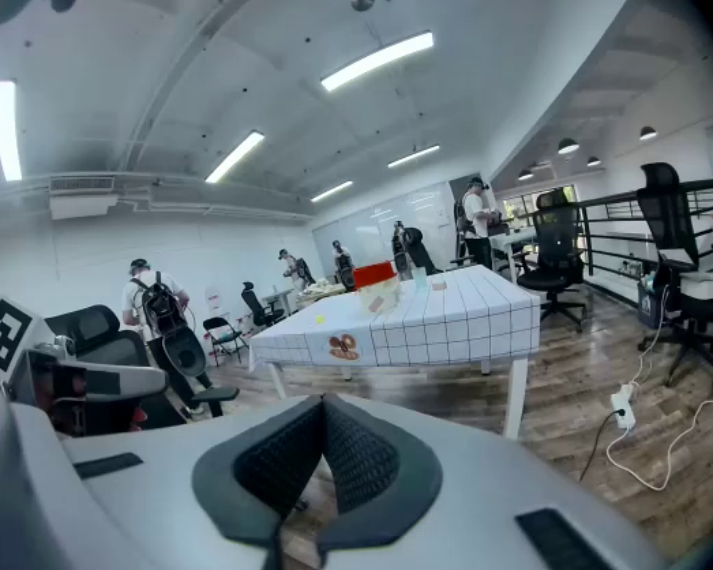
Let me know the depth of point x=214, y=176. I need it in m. It's about 2.4 metres away.
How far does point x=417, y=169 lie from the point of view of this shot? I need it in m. The depth is 5.2 metres.
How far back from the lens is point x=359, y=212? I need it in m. The depth is 6.1 metres.
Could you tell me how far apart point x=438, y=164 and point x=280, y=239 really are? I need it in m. It's about 4.8 metres.
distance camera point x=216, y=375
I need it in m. Roughly 2.4 metres from the viewpoint.
